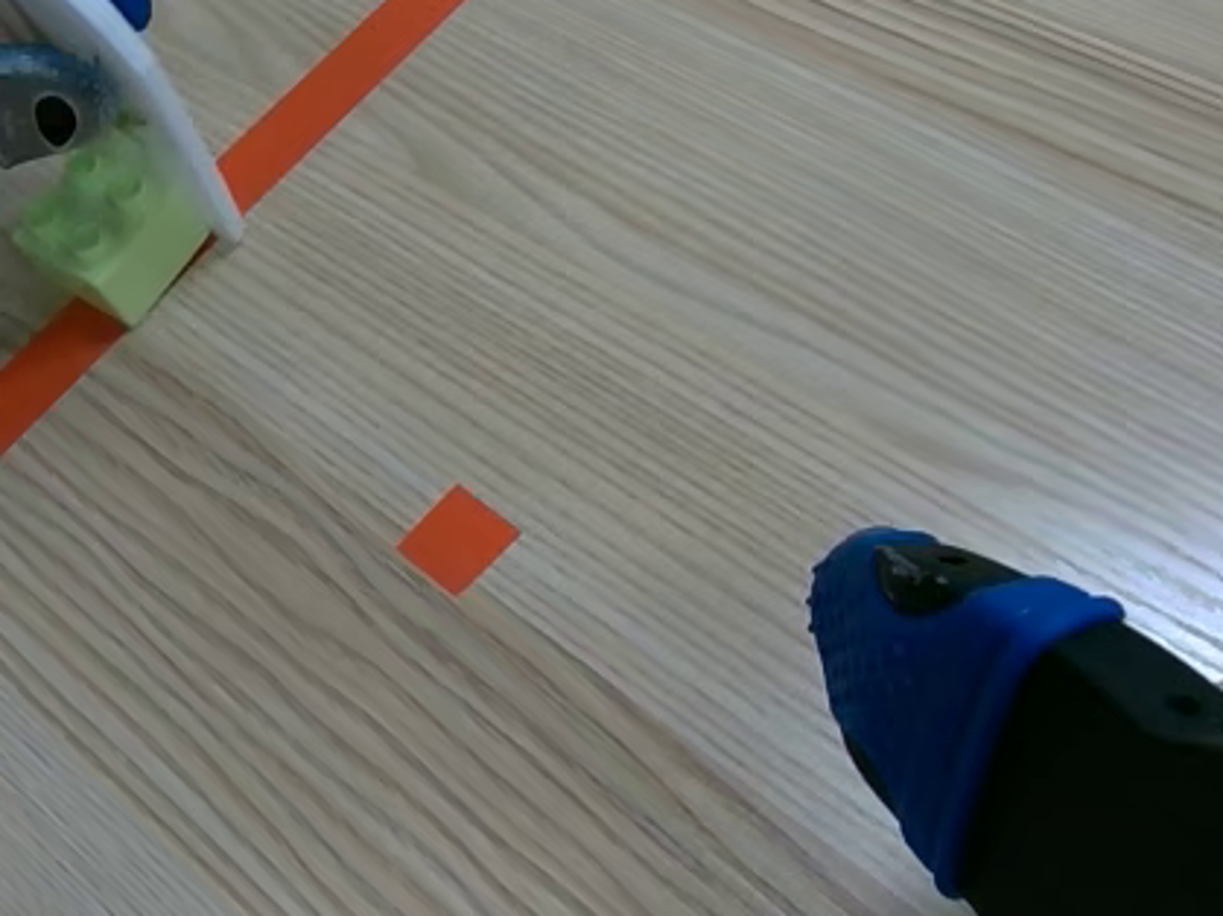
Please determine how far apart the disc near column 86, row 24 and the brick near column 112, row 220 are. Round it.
5 cm
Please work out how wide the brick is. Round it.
4 cm
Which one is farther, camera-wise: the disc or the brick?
the brick
